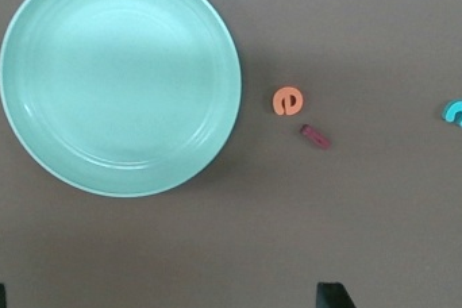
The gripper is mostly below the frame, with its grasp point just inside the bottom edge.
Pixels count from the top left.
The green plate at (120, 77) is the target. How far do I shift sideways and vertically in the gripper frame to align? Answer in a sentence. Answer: Move the gripper 0.054m to the left and 0.053m up.
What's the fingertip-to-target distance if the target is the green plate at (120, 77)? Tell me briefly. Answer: 0.297m, roughly.
